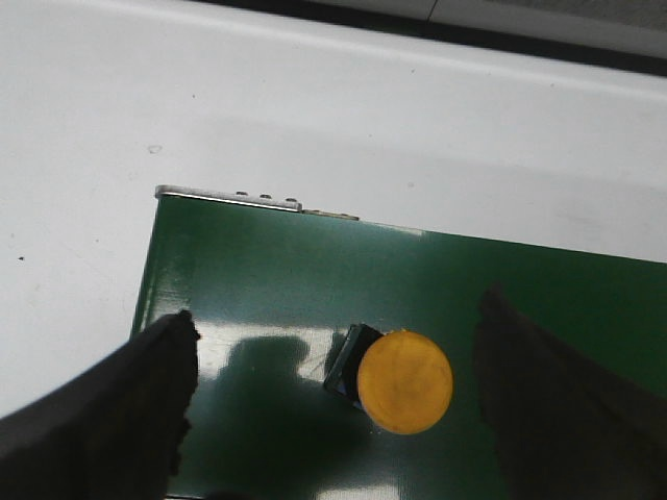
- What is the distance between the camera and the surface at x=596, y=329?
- roughly 11.1 inches
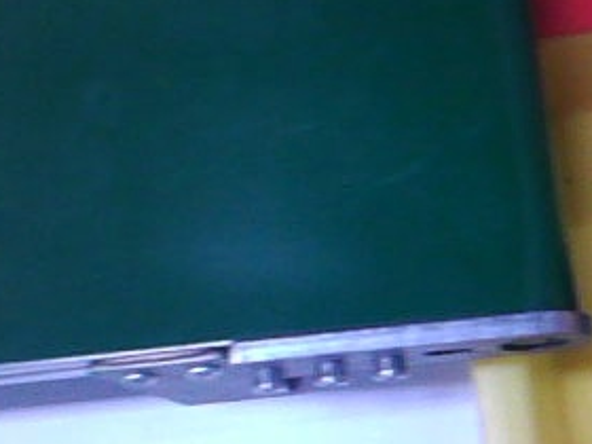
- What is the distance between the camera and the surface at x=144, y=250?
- roughly 9.6 inches
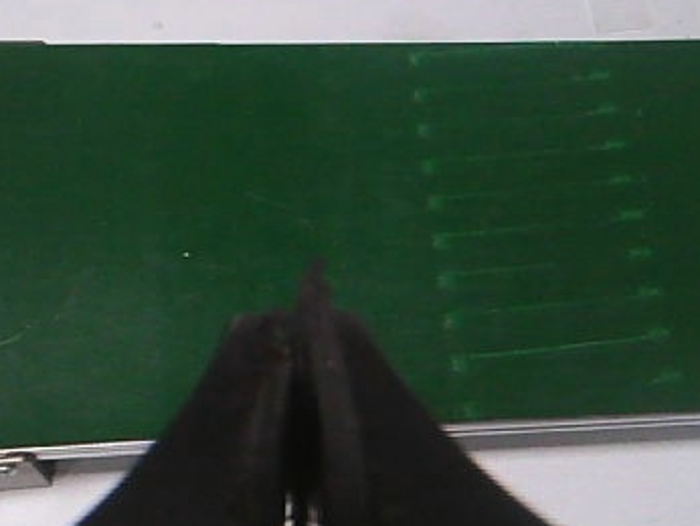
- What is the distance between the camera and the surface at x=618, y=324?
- roughly 14.3 inches
